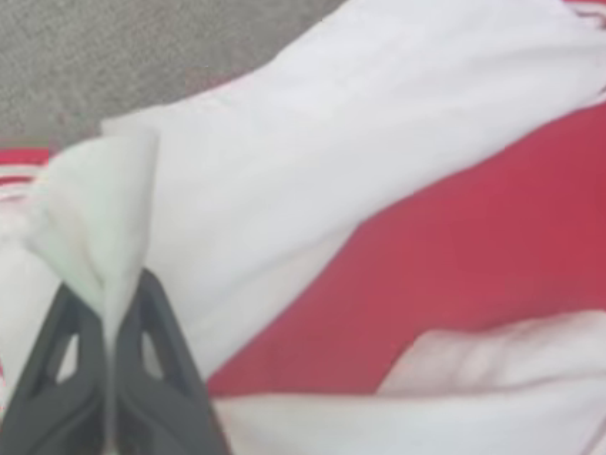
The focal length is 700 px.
Query: How far away from the viewer does pixel (27, 119) sit?
Options: 489mm | 774mm | 309mm | 195mm
Result: 195mm
Query: Depth check: is pixel (184, 2) in front of pixel (385, 400) from the camera's point of view?
Options: Yes | No
Result: No
Query: What depth does the camera see pixel (337, 425) at?
Options: 347mm | 695mm | 174mm
Result: 174mm
Query: Kindly provide the distance between pixel (93, 42) and pixel (385, 400).
Options: 68mm | 48mm | 133mm | 95mm
Result: 133mm
Query: How far away from the viewer does pixel (518, 221) sit?
Options: 220mm | 403mm
Result: 220mm
Query: Would you say pixel (93, 42) sits under 330mm away from the camera?
Options: Yes | No
Result: Yes
Query: Tell me the distance from the camera to pixel (535, 344).
Options: 194mm | 717mm | 373mm
Result: 194mm
Query: How far apart, point to point, are pixel (535, 344) and pixel (27, 119)?
Options: 919mm | 152mm | 504mm | 276mm
Result: 152mm
